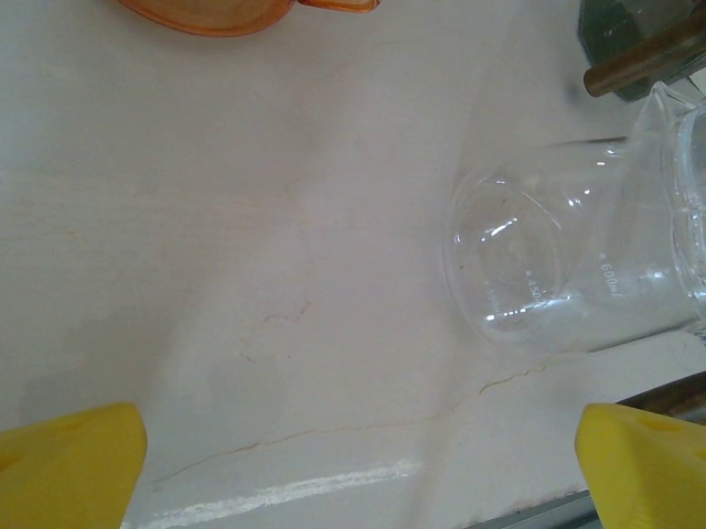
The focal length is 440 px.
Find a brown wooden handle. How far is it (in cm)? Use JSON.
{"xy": [682, 41], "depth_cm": 23.6}
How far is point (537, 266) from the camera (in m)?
0.258
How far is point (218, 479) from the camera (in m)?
0.164
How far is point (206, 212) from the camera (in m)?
0.176
